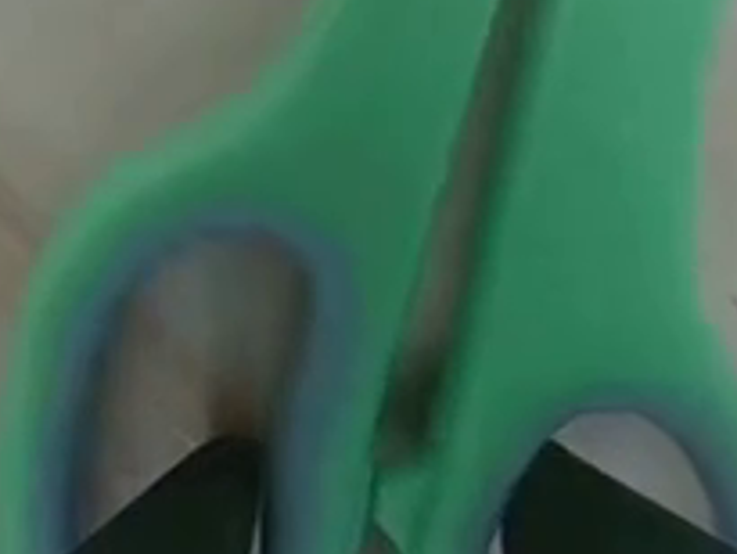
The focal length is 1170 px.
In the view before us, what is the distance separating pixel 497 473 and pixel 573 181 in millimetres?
27

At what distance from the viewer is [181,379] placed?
0.329 feet

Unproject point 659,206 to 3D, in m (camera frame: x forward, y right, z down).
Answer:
(0.095, 0.023, -0.006)

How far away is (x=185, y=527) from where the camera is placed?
8.5 cm

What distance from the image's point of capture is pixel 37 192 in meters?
0.091

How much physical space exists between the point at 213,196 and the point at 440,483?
0.033 metres

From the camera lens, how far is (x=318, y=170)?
0.088 meters

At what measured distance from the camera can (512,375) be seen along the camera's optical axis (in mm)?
98

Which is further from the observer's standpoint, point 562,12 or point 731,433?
point 731,433

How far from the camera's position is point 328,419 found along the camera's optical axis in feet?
0.321

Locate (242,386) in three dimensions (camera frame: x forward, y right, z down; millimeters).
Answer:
(102, -11, 10)

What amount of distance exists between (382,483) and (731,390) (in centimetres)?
3.1

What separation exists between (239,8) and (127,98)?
0.011 metres

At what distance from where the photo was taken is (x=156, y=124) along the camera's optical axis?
90 millimetres

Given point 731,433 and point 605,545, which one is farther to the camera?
point 731,433

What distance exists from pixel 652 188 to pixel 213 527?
0.043 m

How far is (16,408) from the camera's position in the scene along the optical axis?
0.320 feet

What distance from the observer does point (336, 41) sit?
84mm

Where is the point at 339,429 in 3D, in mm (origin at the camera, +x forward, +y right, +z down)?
(99, -3, 13)
